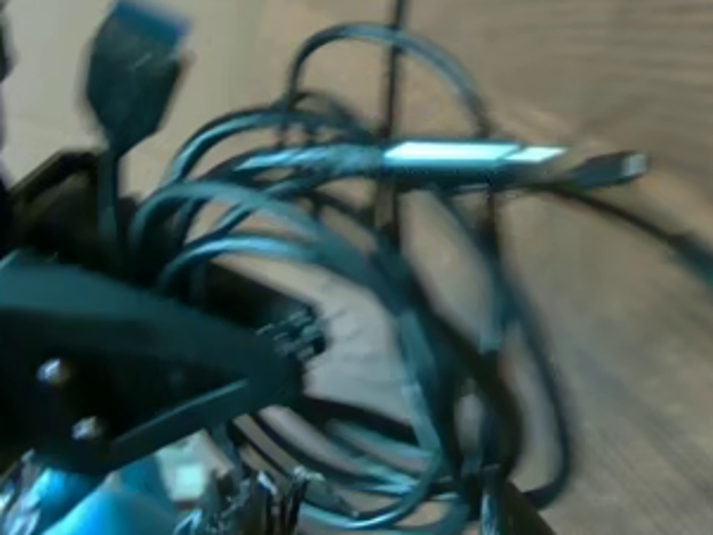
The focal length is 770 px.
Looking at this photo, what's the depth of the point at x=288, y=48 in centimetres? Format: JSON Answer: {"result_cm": 75.1}
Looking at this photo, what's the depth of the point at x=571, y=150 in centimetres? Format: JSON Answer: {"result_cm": 31.9}
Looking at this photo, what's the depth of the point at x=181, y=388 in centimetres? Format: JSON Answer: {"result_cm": 19.7}
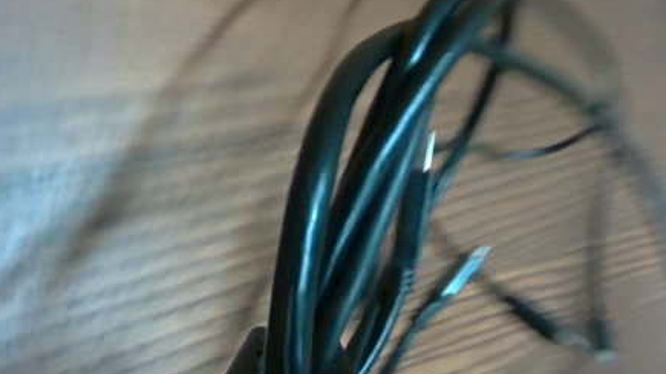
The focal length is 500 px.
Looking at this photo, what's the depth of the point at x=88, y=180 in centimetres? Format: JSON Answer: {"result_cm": 16.8}
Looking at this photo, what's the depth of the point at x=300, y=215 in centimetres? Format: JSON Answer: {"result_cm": 8.7}
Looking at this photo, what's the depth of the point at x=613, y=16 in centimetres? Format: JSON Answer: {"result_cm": 58.0}
